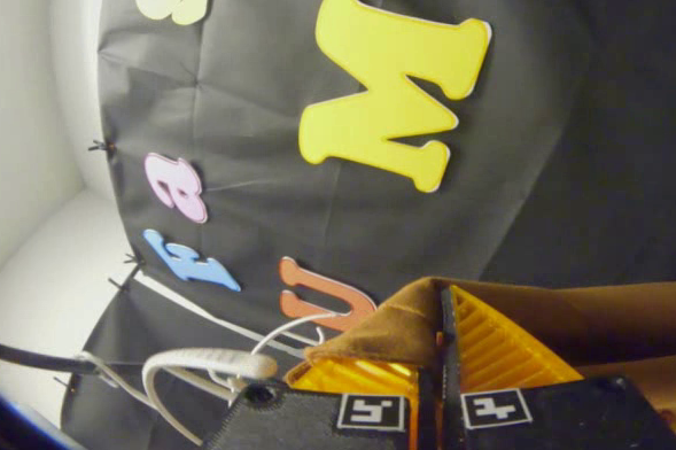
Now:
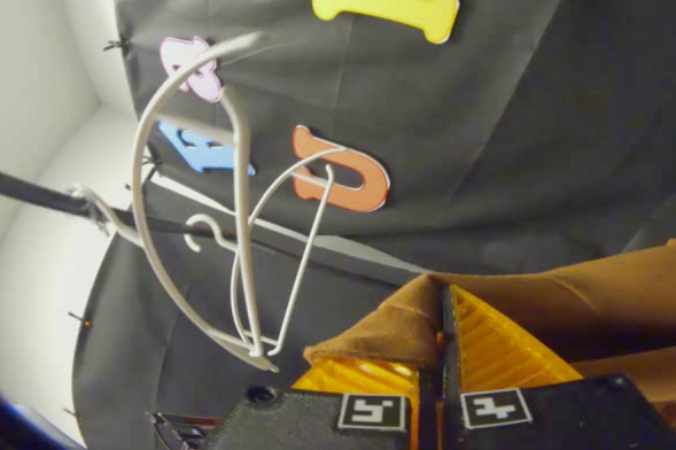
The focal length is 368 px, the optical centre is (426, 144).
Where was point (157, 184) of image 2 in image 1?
[141, 282]
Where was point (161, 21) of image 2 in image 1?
[145, 133]
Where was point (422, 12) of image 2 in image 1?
[412, 161]
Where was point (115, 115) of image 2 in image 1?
[100, 202]
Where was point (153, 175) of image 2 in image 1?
[136, 273]
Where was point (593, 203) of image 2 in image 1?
hidden
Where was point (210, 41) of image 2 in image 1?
[195, 166]
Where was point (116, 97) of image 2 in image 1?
[102, 187]
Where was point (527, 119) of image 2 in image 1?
[518, 257]
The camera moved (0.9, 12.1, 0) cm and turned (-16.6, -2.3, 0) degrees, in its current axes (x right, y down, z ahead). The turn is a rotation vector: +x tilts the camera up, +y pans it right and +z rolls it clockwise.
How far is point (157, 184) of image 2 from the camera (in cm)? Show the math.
In image 1: (141, 282)
Lens distortion: too large to triangulate
Depth by eye ≈ 123.7 cm
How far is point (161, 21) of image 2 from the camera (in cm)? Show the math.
In image 1: (145, 133)
Lens distortion: too large to triangulate
Depth by eye ≈ 74.6 cm
